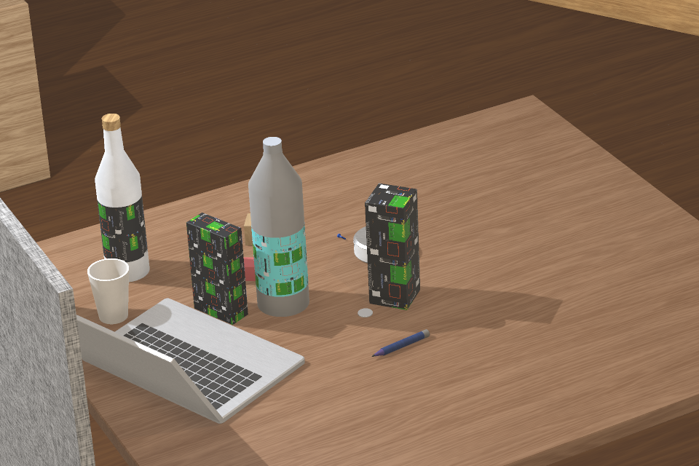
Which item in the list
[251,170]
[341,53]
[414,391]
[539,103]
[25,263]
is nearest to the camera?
[25,263]

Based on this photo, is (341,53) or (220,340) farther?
(341,53)

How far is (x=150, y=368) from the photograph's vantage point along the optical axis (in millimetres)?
3491

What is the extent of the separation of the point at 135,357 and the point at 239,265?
32.6 centimetres

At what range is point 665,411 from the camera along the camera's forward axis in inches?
139.03

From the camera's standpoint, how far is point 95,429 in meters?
4.892

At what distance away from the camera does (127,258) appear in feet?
12.712

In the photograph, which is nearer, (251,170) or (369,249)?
(369,249)

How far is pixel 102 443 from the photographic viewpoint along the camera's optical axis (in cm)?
484.8

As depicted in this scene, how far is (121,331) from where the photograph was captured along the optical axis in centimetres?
374.9

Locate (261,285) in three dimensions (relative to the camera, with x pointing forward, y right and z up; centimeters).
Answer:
(377.3, -14.7, -8.6)

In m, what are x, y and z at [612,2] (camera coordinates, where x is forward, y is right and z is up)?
(6.447, 0.747, 0.654)

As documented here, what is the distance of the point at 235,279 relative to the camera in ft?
12.267

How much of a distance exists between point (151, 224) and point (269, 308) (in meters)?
0.380

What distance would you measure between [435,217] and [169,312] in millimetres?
541

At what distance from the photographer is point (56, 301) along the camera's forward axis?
289.6 centimetres

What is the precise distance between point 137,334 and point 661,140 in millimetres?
2444
